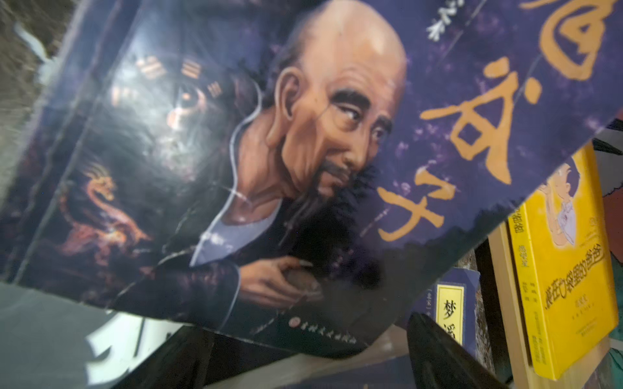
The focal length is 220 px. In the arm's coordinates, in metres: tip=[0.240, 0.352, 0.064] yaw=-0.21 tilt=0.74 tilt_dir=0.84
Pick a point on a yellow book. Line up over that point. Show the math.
Yellow book: pixel (561, 253)
Going straight down, the gripper lands at: (306, 326)
Gap right in the image ≈ 0.259 m
Gap up in the image ≈ 0.022 m
Image right, in the arm's axes = (cos(yaw), sin(yaw)) = (cos(-0.21), sin(-0.21)) = (0.978, -0.208)
Image up, in the arm's axes = (-sin(yaw), cos(yaw)) = (0.208, 0.978)
Move = gap right * image right + gap up * image up = 0.259 * (0.978, -0.208) + 0.022 * (0.208, 0.978) = (0.258, -0.032) m
Goal = tip + move = (0.240, 0.352) + (0.258, -0.032) = (0.498, 0.320) m
Distance to move = sqrt(0.258^2 + (-0.032)^2) = 0.260 m
Lined up already (within 0.02 m)? 0.260 >= 0.02, so no
